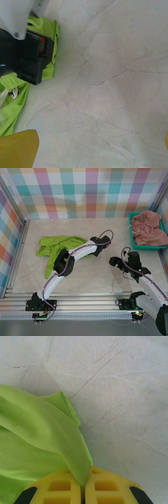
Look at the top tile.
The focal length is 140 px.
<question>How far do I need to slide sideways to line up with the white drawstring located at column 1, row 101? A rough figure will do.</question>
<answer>28 cm left</answer>
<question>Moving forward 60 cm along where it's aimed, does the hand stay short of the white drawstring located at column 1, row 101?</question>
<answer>No</answer>
